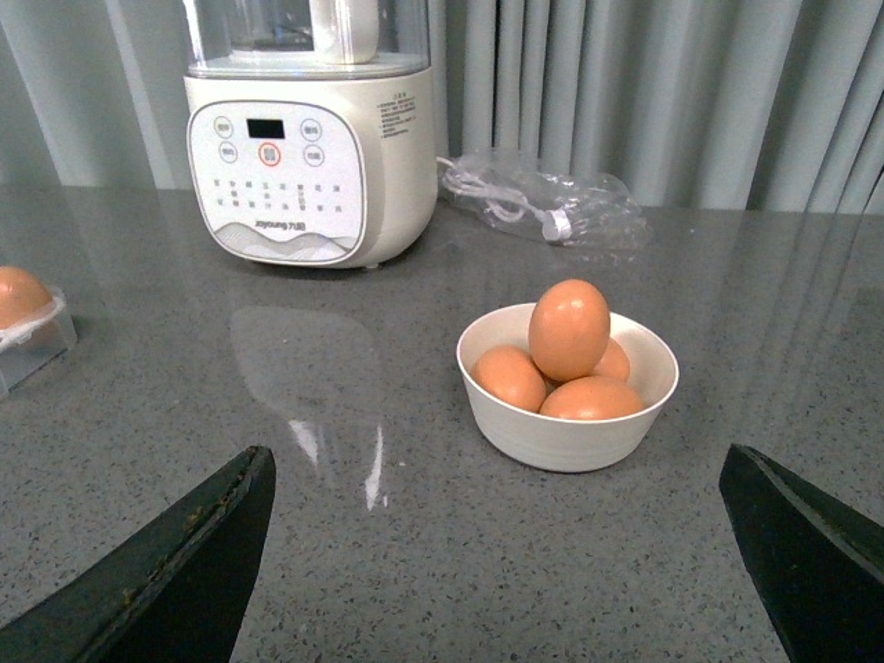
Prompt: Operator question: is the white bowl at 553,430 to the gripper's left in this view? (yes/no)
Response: No

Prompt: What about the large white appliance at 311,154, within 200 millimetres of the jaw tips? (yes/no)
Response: No

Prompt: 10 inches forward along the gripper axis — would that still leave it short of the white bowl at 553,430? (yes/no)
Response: No

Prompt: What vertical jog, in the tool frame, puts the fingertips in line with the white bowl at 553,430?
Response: 98 millimetres down

